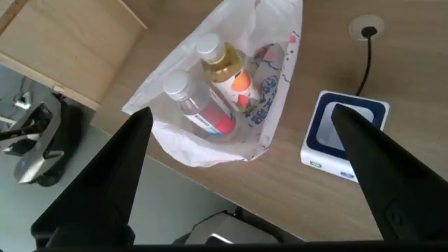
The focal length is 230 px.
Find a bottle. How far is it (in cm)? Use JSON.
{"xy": [229, 76], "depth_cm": 35.4}
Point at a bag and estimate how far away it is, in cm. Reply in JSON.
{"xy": [267, 37], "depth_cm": 45.9}
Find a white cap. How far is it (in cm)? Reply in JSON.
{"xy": [211, 48], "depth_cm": 31.9}
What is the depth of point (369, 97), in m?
0.384
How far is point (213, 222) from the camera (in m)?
0.871
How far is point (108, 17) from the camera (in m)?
0.620
